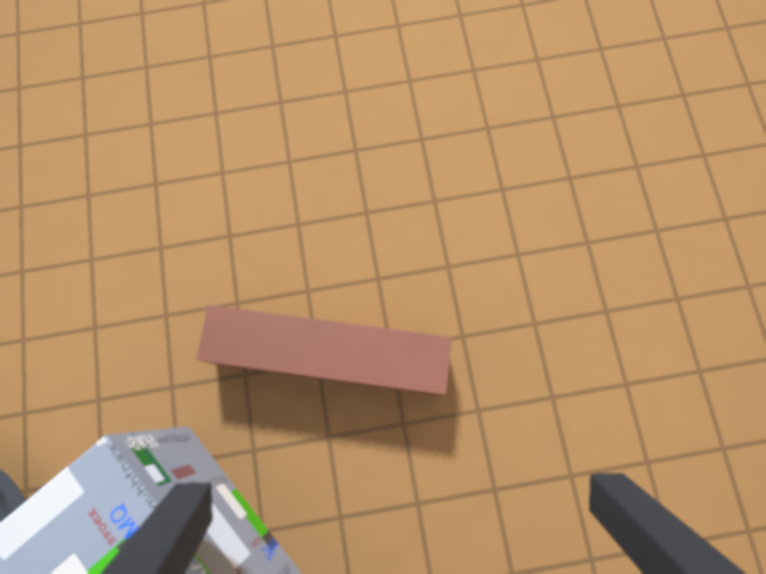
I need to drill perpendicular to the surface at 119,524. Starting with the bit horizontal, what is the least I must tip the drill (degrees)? 90
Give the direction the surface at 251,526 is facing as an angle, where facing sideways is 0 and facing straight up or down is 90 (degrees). 0
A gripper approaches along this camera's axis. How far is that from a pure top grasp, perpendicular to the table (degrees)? 13
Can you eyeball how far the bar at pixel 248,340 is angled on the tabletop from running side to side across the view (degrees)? 8
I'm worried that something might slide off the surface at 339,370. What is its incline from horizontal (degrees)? 0
